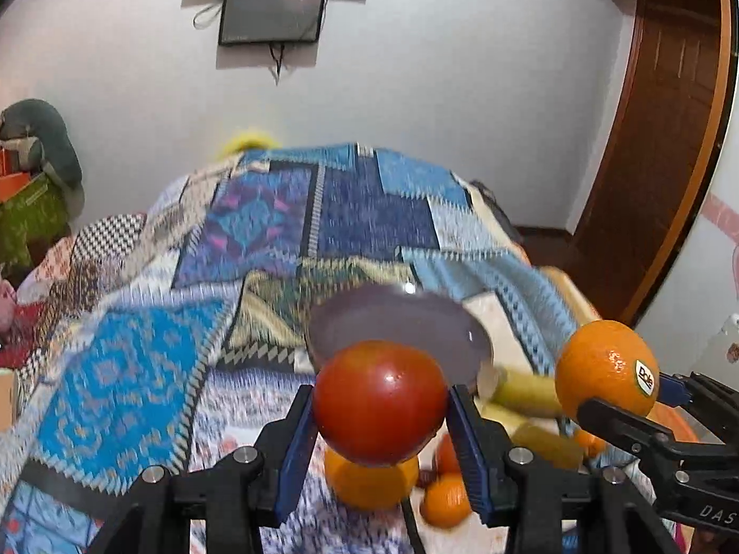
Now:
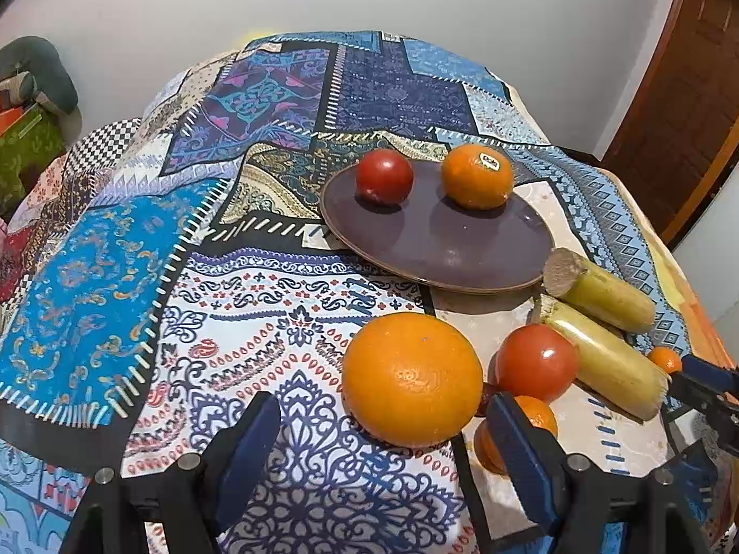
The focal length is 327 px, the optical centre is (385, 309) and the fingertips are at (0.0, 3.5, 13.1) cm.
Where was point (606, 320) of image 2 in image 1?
[532, 412]
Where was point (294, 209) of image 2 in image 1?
[286, 336]
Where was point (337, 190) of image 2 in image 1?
[319, 323]
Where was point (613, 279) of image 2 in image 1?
[537, 379]
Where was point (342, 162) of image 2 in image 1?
[323, 289]
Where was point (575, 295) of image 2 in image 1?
[500, 397]
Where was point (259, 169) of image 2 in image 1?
[256, 297]
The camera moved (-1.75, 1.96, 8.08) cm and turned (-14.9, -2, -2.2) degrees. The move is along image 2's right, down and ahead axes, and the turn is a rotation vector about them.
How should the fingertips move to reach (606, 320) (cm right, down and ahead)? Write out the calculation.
In image 1: (532, 412)
Lens distortion: too large to triangulate
Depth ≈ 19.8 cm
Right of the camera ≈ 16.1 cm
Down from the camera ≈ 0.8 cm
From the fingertips = (right, down, depth) − fingertips = (16.1, 0.8, 19.8) − (0.0, 3.5, 13.1) = (16.1, -2.7, 6.7) cm
Between the fingers? no
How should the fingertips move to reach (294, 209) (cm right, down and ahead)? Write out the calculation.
In image 1: (286, 336)
Lens distortion: too large to triangulate
Depth ≈ 24.3 cm
Right of the camera ≈ -7.2 cm
Down from the camera ≈ -8.0 cm
From the fingertips = (right, down, depth) − fingertips = (-7.2, -8.0, 24.3) − (0.0, 3.5, 13.1) = (-7.2, -11.5, 11.2) cm
Between the fingers? no
